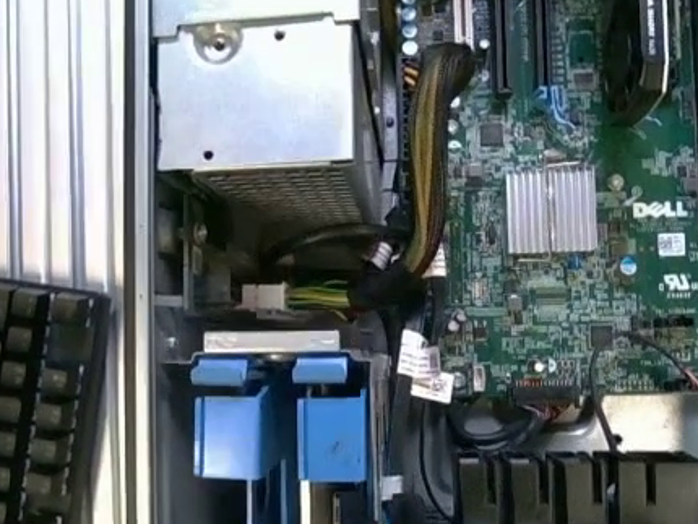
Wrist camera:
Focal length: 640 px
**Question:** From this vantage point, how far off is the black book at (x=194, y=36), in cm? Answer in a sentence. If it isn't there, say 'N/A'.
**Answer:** N/A

**Question:** Could you figure out which of the green motherboard at (x=594, y=166) and pixel (x=677, y=479) is farther away? Answer in a sentence. If it isn't there, say 'N/A'.
**Answer:** Out of the green motherboard at (x=594, y=166) and pixel (x=677, y=479), the one further from the camera is the green motherboard at (x=594, y=166).

**Question:** How far off is pixel (x=331, y=13) from whoever took this picture, in cm? Answer in a sentence.
**Answer:** Pixel (x=331, y=13) lies at roughly 20cm from the camera.

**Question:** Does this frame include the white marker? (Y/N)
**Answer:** N

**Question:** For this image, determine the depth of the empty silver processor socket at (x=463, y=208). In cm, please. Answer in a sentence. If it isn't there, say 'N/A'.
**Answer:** N/A

